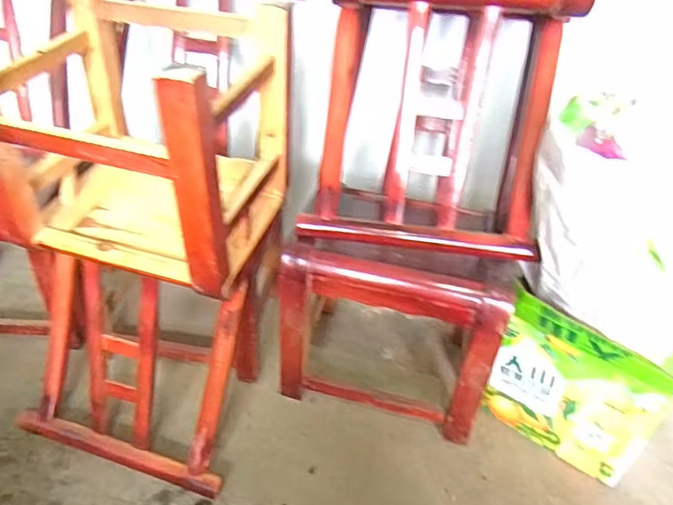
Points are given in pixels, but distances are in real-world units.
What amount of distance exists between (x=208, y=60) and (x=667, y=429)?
1.16 m

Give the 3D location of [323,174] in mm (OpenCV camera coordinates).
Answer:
(-24, -138, 922)

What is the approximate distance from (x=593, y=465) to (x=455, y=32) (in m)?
0.86

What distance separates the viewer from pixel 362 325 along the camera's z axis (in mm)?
1261

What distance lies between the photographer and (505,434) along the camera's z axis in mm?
1088

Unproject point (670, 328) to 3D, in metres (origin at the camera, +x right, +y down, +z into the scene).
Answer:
(0.527, 0.118, 0.893)

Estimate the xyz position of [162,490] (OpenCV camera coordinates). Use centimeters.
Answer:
(-30.2, 41.0, 91.9)

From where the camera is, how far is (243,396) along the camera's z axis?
107.6cm

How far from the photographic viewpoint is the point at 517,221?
89.7 cm

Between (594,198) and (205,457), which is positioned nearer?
(594,198)

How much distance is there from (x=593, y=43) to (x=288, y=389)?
1.19 m

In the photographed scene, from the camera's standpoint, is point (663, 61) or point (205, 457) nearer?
point (205, 457)

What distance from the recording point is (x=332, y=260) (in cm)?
91.6

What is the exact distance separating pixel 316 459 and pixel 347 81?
68.3 cm

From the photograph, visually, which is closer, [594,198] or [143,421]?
[594,198]

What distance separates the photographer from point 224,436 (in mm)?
1035

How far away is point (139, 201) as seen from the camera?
0.96 m

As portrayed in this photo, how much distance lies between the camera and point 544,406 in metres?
1.01

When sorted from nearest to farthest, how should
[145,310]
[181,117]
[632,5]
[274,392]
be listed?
[181,117] → [145,310] → [274,392] → [632,5]

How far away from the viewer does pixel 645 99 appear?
144.7 centimetres

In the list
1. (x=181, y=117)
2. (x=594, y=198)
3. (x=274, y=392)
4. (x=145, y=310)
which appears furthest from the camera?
(x=274, y=392)

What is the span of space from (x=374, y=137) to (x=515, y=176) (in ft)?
1.51

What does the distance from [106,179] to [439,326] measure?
80.5cm
